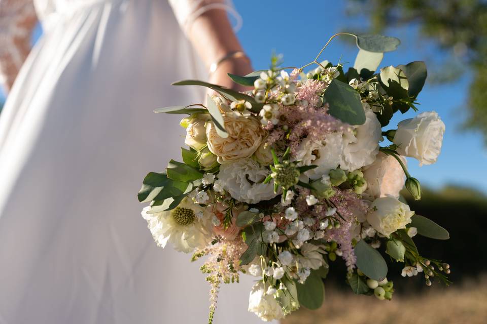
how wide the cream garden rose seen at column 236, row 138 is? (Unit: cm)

5.9 cm

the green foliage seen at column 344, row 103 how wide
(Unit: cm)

3.5 cm

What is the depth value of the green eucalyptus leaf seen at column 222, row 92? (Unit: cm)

63.3 cm

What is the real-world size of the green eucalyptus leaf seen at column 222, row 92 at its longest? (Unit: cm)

9.4 cm

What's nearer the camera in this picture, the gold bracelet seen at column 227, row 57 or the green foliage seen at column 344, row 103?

the green foliage

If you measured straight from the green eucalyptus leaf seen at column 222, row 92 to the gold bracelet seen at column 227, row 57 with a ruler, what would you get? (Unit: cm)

20.4 cm

